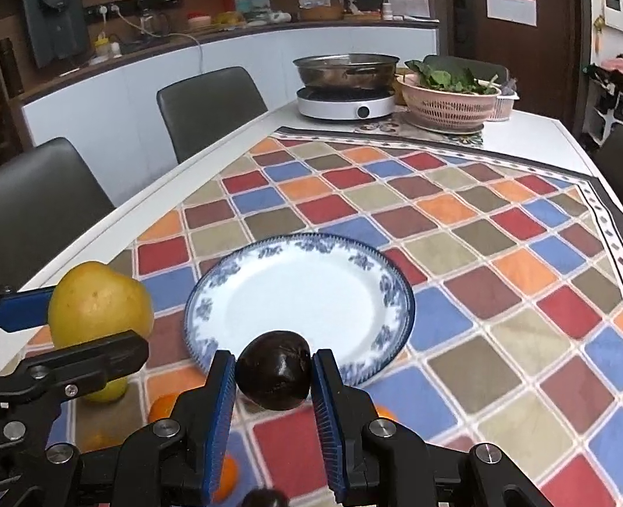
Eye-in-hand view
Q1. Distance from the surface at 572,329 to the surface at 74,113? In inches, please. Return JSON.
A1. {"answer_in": 47.6}

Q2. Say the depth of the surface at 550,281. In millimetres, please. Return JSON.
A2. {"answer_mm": 344}

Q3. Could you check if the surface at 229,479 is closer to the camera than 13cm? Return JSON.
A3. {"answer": false}

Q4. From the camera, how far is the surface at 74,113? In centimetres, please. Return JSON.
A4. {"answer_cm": 83.4}

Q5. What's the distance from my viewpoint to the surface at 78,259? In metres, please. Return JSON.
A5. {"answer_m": 0.435}

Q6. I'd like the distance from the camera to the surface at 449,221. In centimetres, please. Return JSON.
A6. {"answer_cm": 44.7}

